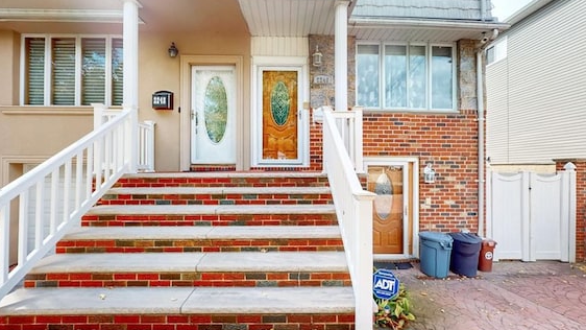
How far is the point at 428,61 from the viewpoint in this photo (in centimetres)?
572

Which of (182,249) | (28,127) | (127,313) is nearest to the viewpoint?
(127,313)

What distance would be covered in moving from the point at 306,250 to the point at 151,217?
1755 millimetres

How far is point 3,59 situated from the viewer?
5.26 metres

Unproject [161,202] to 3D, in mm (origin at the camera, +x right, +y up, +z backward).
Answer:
(-1625, -453, -3678)

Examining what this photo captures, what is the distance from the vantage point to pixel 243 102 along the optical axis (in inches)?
214

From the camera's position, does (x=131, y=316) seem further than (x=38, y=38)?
No

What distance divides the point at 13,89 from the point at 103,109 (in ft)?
8.61

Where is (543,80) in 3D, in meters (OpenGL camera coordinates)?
(6.78, 2.28, -7.97)

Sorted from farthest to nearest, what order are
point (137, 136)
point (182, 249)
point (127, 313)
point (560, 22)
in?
point (560, 22), point (137, 136), point (182, 249), point (127, 313)

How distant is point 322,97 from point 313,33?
116cm

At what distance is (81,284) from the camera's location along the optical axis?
2.66 meters

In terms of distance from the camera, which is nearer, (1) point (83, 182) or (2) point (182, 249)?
(2) point (182, 249)

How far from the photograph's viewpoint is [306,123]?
541cm

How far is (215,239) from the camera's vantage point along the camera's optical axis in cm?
303

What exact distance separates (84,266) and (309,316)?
6.67 feet

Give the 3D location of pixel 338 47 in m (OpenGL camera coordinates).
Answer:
(0.66, 1.72, -4.32)

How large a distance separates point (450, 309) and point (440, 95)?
12.7 ft

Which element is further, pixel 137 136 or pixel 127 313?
pixel 137 136

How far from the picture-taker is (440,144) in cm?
560

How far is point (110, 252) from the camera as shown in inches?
119

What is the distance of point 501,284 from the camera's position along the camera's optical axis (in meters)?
4.52

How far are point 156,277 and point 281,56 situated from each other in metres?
4.20
